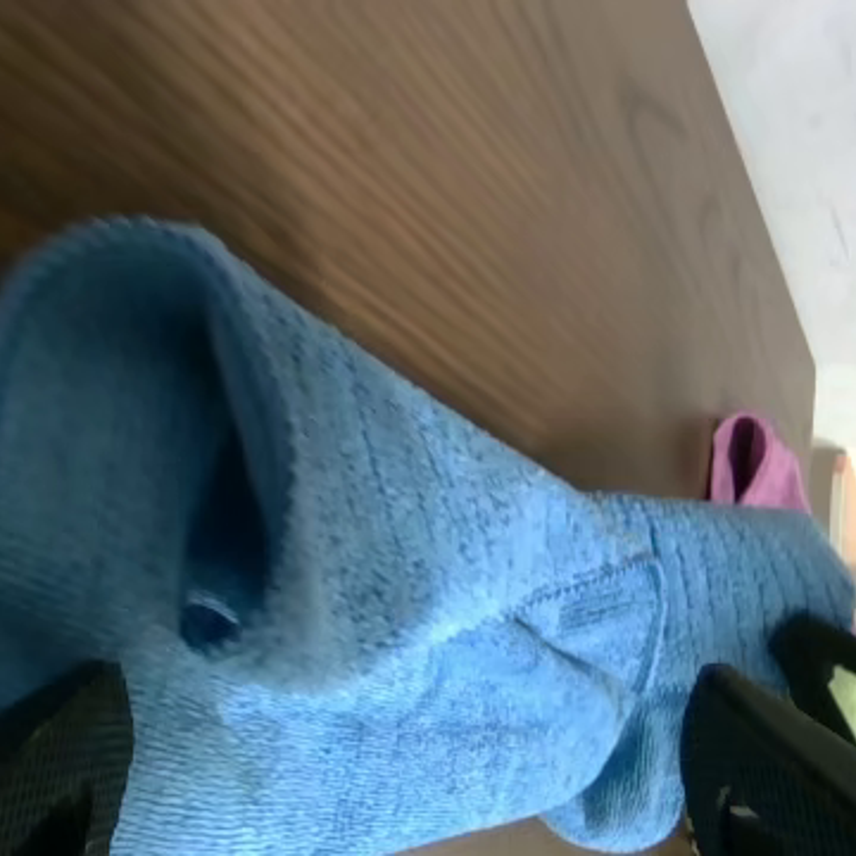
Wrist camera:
fingertips to the cloth at [407, 628] under 6 cm?
yep
